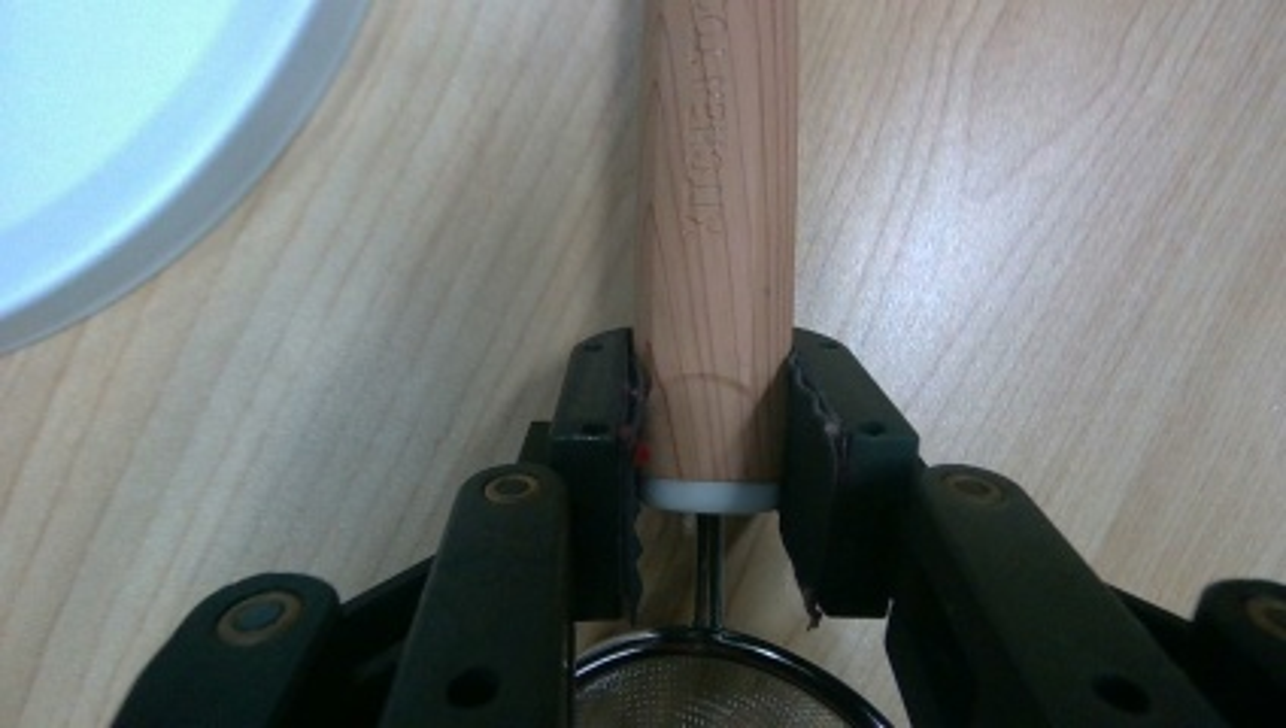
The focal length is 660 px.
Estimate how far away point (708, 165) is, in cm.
8.3
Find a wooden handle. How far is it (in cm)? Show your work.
Pixel: (717, 210)
Opposite edges: (640, 253), (791, 257)
Apparent size = √((791 - 640)² + (257 - 253)²) = 151 px
Real size ≈ 2.0 cm
Distance from the camera = focal length × real size / apparent size = 660 × 2.0 / 151 = 8.7 cm
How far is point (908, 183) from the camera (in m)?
0.111
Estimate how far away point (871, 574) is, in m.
0.077
